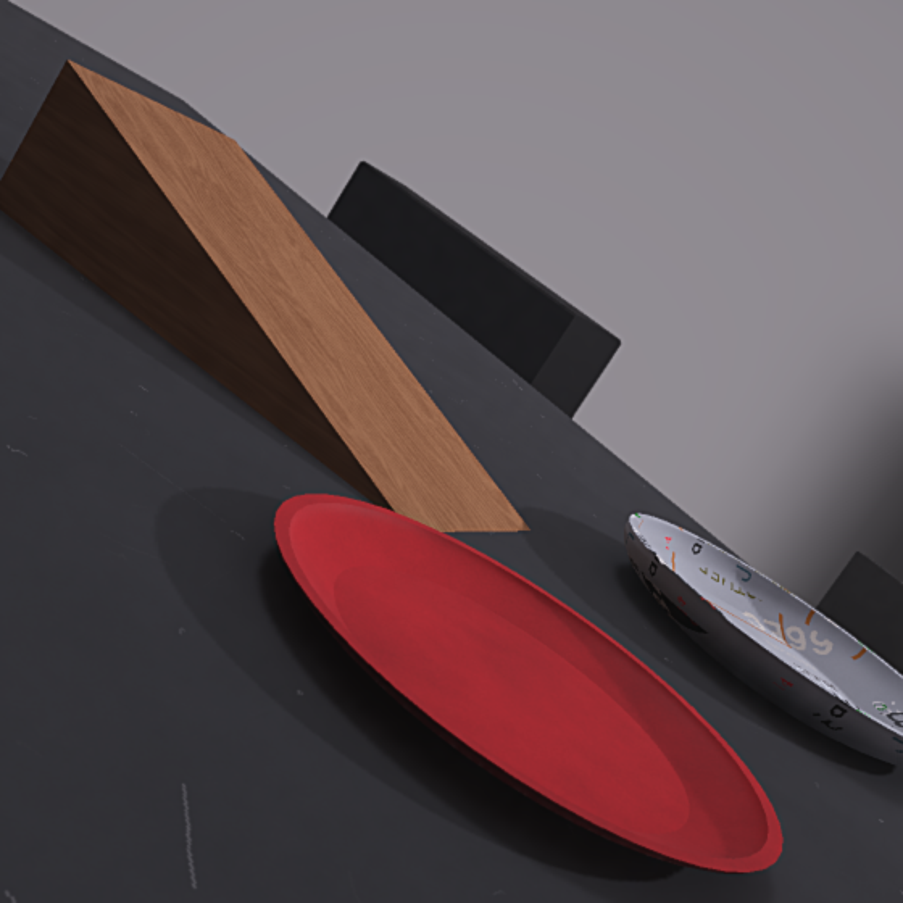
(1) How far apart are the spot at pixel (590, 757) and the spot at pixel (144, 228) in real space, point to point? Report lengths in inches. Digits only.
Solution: 10
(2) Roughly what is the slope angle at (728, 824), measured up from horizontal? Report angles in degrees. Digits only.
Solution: 22
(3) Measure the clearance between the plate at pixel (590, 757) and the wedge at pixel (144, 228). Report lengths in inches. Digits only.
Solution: 1
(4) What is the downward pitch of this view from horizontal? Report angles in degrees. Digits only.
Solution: 11
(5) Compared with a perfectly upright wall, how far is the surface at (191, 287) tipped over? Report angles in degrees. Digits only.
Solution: 0
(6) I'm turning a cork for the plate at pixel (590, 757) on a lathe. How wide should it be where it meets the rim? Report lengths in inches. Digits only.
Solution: 5
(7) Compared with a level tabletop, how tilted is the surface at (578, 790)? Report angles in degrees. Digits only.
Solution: 0
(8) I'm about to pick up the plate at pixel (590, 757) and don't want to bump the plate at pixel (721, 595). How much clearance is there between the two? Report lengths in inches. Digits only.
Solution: 4
